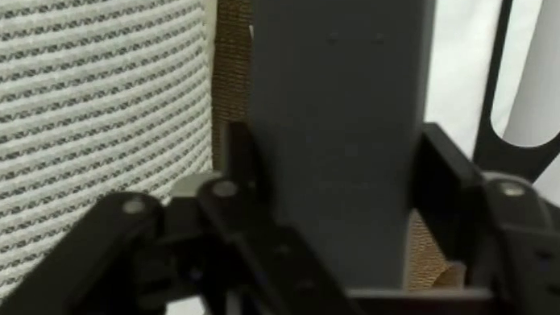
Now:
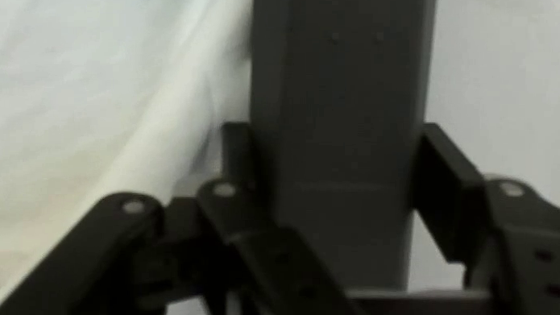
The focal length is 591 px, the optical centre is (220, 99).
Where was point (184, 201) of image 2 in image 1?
on the gripper
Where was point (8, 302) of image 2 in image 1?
on the gripper
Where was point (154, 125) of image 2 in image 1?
out of view
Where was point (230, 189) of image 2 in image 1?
on the gripper
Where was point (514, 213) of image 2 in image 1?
on the gripper
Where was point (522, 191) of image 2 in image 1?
on the gripper
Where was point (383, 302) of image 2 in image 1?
on the gripper
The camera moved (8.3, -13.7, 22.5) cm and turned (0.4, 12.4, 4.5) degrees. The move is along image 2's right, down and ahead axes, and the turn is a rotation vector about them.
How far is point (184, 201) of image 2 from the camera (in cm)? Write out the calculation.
Match in image 1: it moves with the camera, so can't triangulate
Depth ≈ 12.8 cm
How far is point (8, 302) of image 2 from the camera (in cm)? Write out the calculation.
Match in image 1: it moves with the camera, so can't triangulate
Depth ≈ 9.1 cm
